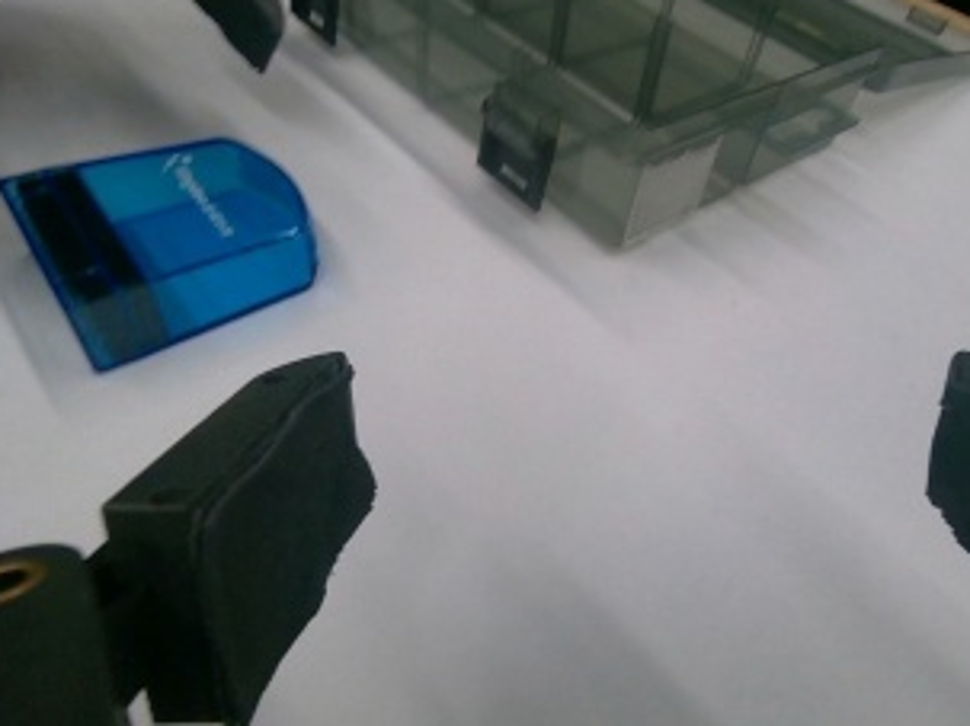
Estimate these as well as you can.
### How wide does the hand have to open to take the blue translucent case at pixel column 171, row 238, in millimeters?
58 millimeters

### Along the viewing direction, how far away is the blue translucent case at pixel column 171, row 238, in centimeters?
16.4 centimeters

